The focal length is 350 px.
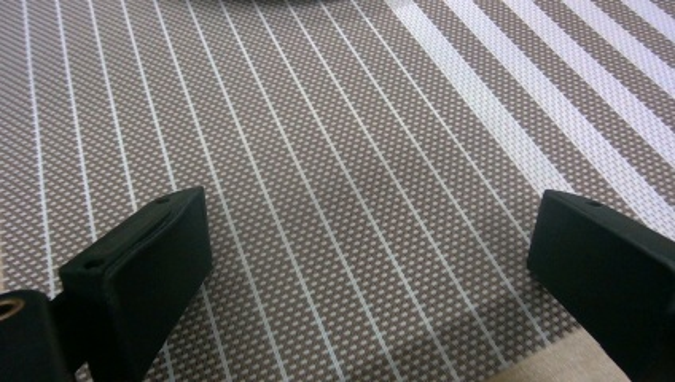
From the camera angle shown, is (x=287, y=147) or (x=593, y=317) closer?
(x=593, y=317)

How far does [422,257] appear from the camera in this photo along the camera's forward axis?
0.325 ft

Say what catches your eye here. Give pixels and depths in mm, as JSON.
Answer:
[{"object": "weave", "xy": [335, 199], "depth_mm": 107}]

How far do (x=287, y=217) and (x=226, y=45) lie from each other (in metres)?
0.079

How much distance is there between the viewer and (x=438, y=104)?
12.3 centimetres

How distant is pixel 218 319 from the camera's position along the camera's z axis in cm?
9.2

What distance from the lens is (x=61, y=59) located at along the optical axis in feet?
0.445

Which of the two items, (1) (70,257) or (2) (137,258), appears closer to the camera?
(2) (137,258)

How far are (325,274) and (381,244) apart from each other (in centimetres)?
1.8

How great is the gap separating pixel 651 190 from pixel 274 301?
0.121 m

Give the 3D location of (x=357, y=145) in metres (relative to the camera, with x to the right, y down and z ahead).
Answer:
(0.007, -0.015, 0.116)

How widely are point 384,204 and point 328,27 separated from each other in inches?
3.19

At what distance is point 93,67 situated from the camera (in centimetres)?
13.4

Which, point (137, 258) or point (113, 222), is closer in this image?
point (137, 258)

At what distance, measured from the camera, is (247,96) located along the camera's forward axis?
0.413ft

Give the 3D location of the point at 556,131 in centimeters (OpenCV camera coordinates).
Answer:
(7.5, -2.1, 11.8)

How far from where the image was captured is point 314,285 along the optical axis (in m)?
0.096

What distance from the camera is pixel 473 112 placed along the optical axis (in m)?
0.122
